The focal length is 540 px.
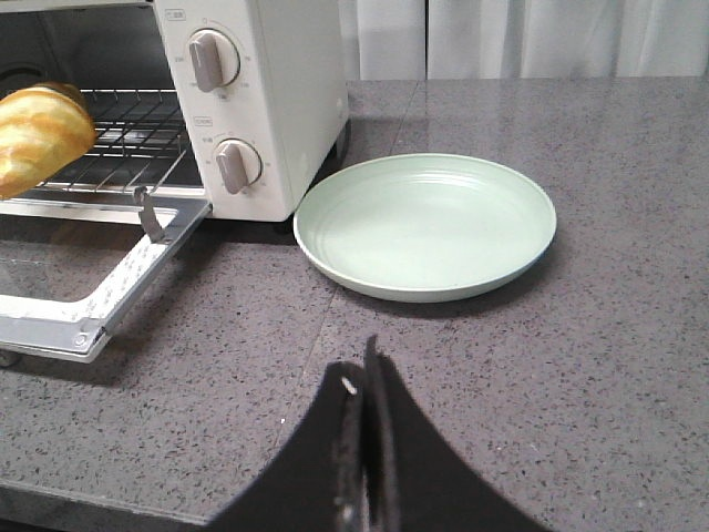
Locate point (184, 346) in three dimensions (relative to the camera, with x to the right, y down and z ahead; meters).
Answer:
(-0.109, 0.061, 0.357)

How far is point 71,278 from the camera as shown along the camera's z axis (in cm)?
42.7

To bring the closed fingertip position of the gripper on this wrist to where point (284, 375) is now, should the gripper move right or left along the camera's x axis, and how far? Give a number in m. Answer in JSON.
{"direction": "left", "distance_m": 0.043}

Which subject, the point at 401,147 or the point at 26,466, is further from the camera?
the point at 401,147

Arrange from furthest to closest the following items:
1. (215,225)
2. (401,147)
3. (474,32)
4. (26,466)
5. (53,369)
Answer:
(474,32) → (401,147) → (215,225) → (53,369) → (26,466)

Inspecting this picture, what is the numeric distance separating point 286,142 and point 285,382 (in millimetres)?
174

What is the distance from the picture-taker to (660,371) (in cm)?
31.0

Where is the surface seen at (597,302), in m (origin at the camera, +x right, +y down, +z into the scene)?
(0.162, 0.032, 0.360)

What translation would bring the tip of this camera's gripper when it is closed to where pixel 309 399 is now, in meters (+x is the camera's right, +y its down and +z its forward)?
(-0.027, 0.052, 0.197)

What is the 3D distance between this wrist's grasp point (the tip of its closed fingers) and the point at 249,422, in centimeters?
20.6

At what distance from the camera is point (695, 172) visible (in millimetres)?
488

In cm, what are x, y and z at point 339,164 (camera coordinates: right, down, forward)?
(-1.2, -9.1, 56.0)

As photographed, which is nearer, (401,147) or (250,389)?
(250,389)

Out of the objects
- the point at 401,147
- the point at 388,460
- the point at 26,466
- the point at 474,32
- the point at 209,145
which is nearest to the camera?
the point at 388,460

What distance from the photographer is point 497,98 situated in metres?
0.670

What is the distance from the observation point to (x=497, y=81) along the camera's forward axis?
2.353 ft

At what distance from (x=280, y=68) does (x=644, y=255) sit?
291 millimetres

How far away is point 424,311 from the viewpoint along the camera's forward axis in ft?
1.200

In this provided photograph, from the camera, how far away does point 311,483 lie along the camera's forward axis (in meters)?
0.071

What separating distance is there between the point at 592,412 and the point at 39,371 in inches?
13.01

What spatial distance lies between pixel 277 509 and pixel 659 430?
0.909 feet

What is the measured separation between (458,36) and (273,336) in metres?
0.518

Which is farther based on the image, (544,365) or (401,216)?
(401,216)

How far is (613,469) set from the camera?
0.867ft

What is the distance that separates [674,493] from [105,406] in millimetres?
301

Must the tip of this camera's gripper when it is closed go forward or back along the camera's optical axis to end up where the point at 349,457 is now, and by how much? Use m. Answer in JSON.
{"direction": "back", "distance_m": 0.038}

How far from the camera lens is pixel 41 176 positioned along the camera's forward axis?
0.390 metres
